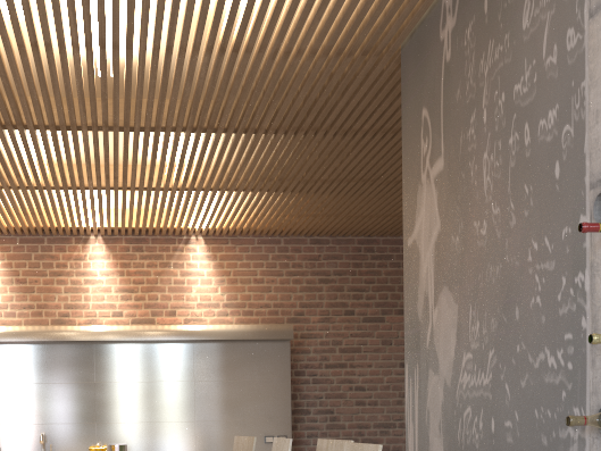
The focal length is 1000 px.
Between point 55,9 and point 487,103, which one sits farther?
point 55,9

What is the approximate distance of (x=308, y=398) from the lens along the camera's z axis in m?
10.8

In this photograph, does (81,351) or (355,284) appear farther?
(355,284)

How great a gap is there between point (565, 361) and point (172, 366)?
7.03 m

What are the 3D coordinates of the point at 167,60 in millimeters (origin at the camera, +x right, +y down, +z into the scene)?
(-745, -890, 5859)

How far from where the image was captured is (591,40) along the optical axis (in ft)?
11.9

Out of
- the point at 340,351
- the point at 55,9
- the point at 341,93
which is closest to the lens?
the point at 55,9

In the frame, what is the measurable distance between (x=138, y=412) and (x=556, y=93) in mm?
7094

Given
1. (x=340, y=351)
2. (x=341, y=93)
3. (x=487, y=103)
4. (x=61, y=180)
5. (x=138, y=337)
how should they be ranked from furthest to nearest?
(x=340, y=351)
(x=138, y=337)
(x=61, y=180)
(x=341, y=93)
(x=487, y=103)

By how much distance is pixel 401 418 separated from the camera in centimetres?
1096

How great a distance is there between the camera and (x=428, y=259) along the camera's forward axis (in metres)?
5.23

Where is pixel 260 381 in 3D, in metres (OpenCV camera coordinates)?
(-0.41, 1.60, 10.34)

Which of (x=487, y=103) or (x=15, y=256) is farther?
(x=15, y=256)

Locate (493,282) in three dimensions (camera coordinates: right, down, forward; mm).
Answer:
(817, 245, 4339)

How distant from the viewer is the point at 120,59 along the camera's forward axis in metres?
6.49

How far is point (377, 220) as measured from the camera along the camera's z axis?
1046 centimetres

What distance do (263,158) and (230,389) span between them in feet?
10.3

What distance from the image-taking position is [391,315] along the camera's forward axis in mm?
11162

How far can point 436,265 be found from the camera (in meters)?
5.10

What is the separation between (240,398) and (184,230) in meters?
1.85

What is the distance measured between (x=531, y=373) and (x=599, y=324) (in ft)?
1.86

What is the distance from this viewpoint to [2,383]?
9.86 m

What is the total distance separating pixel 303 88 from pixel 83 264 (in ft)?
16.4
